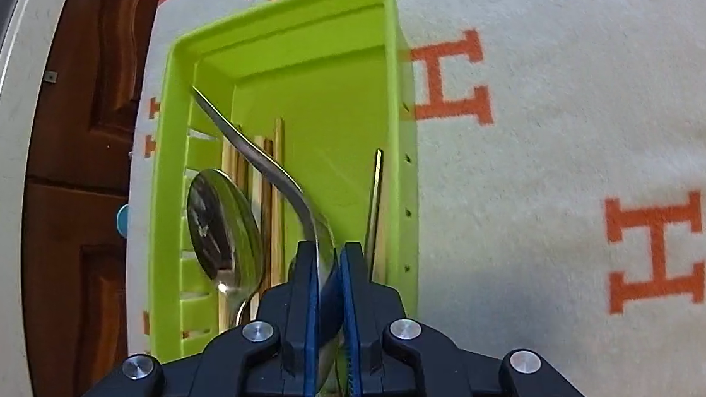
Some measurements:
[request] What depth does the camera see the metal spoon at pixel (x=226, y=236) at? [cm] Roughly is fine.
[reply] 16
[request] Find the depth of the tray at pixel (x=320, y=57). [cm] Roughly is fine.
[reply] 18
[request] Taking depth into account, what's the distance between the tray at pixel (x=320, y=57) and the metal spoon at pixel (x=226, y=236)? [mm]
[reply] 95
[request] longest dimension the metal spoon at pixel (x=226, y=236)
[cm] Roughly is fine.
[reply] 6
